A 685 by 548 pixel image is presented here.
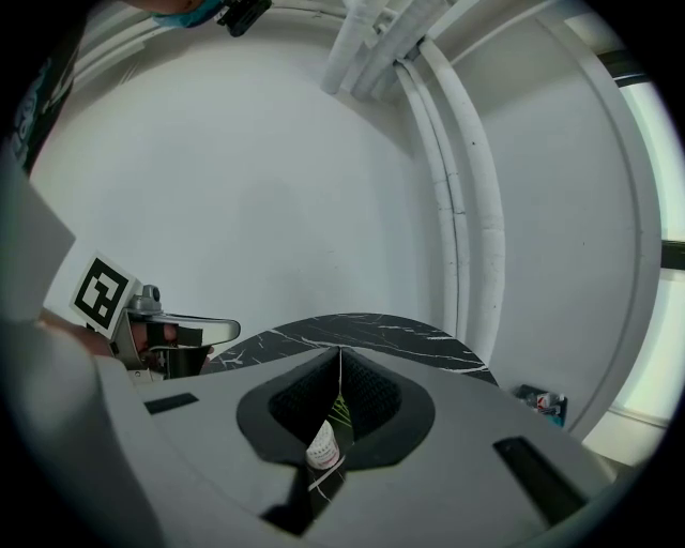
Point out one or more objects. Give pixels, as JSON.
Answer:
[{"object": "container", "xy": [320, 448]}]

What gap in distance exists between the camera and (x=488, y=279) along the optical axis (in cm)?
45.0

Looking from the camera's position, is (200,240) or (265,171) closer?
(200,240)

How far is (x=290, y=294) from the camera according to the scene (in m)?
0.68

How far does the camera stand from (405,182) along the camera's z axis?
2.740 ft

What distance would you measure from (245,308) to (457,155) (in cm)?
105.0

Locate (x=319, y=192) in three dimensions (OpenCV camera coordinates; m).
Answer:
(-0.104, -0.365, 0.691)

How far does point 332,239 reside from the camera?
72.7 centimetres

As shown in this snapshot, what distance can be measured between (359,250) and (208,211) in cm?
69.8

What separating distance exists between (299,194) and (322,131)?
38.4cm

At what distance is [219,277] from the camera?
0.58m

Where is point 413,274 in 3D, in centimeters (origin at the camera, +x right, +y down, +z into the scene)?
(41.2, 1.5, 88.8)

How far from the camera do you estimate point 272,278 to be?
0.66 metres

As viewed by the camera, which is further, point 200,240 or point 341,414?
point 200,240

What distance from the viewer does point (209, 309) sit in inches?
22.28

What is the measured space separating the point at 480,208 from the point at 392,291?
56.4 cm

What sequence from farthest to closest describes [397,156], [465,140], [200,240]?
[397,156] > [200,240] > [465,140]

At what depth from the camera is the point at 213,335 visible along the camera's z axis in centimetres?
13.8
